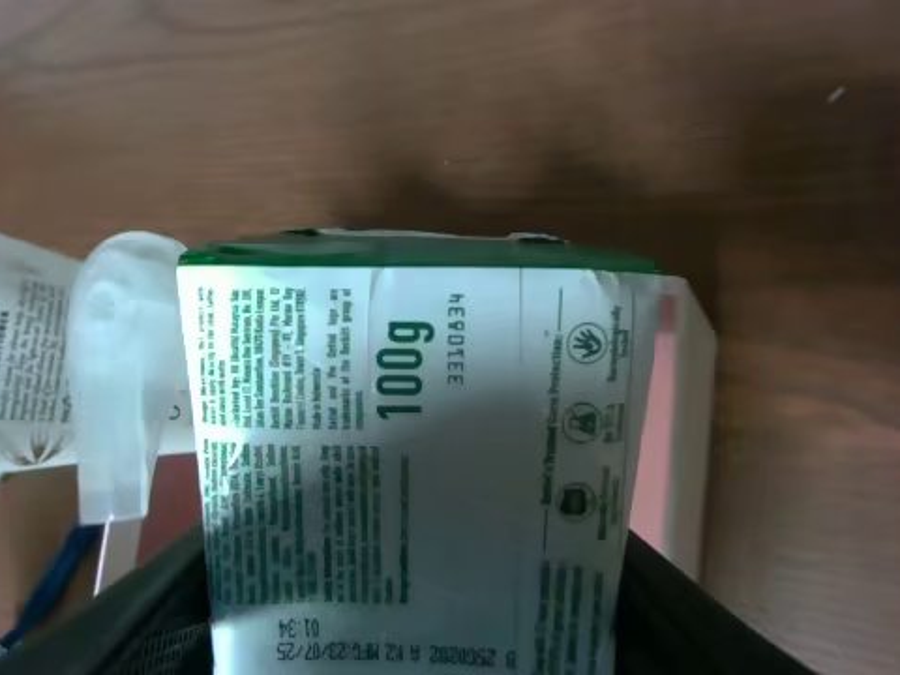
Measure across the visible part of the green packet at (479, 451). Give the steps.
Actual span ≈ 5.0 cm
Opposite edges: (200, 453), (639, 450)
Span in pixels = √((639 - 200)² + (453 - 450)²) = 439 px
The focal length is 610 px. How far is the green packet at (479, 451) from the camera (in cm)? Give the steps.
Depth = focal length · actual span / span in pixels = 610 · 5.0 / 439 = 6.9 cm
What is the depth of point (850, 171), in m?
0.199
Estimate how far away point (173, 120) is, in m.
0.393
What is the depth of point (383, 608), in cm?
7.2
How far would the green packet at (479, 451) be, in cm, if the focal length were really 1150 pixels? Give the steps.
Depth = focal length · actual span / span in pixels = 1150 · 5.0 / 439 = 13.1 cm
